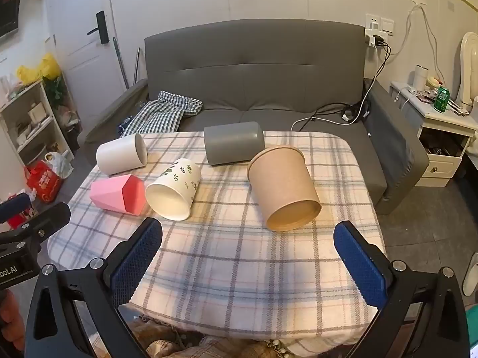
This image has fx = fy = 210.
Q: If this photo were printed on thin paper and viewed through the back against a light, would the white cup seen at [170, 196] appear to the right or left of the tan paper cup seen at [278, 173]? Format: JSON
A: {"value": "right"}
Q: To give the tan paper cup seen at [278, 173] more sideways clearance from the white cup seen at [170, 196], which way should the tan paper cup seen at [278, 173] be slid in the image, right or left? Format: JSON
A: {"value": "right"}
